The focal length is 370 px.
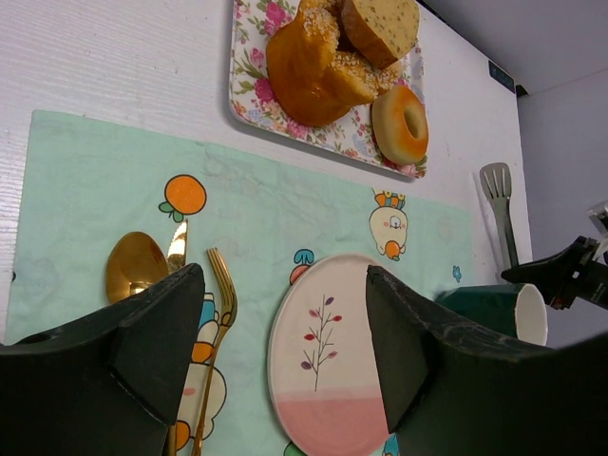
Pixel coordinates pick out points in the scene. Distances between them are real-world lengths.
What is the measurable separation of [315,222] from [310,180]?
0.045 meters

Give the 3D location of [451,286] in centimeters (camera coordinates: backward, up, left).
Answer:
(-52.9, -7.8, -22.1)

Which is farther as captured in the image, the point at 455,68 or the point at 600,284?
the point at 455,68

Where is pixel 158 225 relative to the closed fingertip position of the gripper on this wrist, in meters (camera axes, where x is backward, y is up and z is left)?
(-0.142, 0.021, 0.103)

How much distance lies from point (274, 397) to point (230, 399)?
3.9 cm

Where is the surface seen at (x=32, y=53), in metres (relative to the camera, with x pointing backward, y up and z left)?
(-0.257, 0.124, 0.184)

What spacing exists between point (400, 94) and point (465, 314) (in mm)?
279

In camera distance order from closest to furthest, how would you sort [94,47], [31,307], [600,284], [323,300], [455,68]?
1. [31,307]
2. [94,47]
3. [323,300]
4. [600,284]
5. [455,68]

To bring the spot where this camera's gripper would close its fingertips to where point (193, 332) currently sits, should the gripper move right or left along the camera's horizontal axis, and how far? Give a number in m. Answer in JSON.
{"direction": "left", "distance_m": 0.032}

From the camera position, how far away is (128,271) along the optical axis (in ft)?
0.887

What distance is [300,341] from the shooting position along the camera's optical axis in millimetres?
355

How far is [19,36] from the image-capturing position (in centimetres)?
25.3

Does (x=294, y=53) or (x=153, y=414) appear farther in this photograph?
(x=294, y=53)

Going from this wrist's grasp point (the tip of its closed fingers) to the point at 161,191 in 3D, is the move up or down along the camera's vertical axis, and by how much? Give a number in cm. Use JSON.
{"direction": "up", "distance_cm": 4.9}

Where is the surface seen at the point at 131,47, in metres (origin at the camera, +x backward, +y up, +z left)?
(-0.298, 0.148, 0.133)

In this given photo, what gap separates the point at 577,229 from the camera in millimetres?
713

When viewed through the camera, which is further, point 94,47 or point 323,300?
point 323,300

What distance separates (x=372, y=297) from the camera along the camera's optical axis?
0.442 feet

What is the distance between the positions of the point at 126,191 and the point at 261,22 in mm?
226

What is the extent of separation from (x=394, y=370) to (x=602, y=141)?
83.3 centimetres

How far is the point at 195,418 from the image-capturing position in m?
0.287

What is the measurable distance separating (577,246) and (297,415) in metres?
0.451

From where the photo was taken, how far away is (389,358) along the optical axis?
0.359ft

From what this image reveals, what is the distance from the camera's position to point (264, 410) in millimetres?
326

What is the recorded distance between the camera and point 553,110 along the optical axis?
765 mm

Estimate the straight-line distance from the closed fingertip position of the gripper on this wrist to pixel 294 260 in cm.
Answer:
21.7

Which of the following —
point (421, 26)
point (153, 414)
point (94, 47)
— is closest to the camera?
point (153, 414)
